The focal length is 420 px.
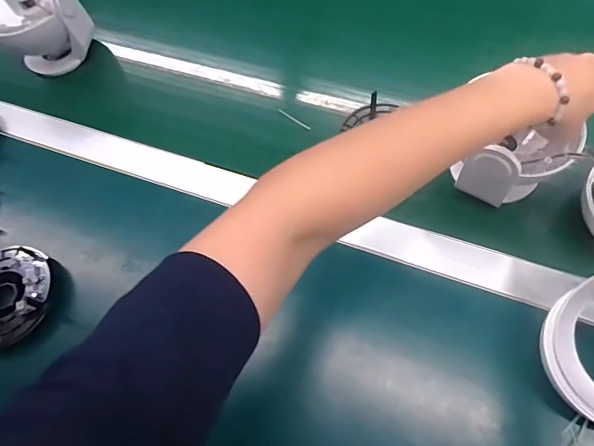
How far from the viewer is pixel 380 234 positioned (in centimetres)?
51.7

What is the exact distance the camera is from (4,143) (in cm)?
55.6

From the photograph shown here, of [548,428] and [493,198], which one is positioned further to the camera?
[493,198]

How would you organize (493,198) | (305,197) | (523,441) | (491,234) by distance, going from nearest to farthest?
(305,197) → (523,441) → (493,198) → (491,234)

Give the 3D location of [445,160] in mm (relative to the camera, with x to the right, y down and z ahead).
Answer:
(100, -42, 279)

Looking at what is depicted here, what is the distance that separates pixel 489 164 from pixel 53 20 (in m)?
0.523

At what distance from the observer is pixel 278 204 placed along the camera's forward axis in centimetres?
24.4

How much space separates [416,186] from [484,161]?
5.04 inches

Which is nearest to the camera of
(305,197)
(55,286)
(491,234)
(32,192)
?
(305,197)

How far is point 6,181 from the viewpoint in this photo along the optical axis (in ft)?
1.780

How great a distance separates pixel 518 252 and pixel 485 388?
0.190 metres

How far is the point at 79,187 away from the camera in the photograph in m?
0.618

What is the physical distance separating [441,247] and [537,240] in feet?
0.352

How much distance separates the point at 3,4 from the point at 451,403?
0.688 metres

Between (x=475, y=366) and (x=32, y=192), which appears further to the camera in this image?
(x=32, y=192)

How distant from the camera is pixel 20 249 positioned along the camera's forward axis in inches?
17.90

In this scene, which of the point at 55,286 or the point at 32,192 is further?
the point at 32,192

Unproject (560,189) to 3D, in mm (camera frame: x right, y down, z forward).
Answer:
(289, -37, 451)

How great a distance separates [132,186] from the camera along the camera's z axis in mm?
677

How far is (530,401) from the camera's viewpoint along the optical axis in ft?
1.153

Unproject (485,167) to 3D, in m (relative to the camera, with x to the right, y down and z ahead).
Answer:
(0.170, -0.049, 0.372)

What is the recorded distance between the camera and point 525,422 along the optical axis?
0.346 m

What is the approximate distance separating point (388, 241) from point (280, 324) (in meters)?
0.164
